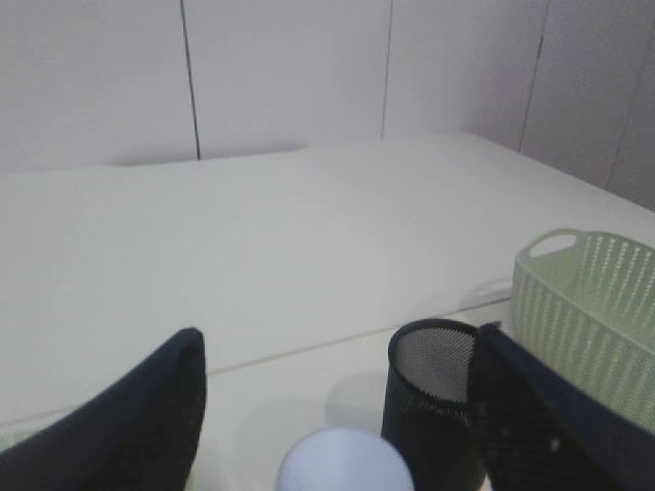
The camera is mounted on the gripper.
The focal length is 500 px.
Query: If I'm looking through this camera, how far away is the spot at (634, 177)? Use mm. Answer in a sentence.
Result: I'd say 1263mm.
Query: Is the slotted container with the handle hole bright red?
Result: No, it's pale green.
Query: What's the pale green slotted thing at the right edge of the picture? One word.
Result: Basket
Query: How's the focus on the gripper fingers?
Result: Blurry, out of focus
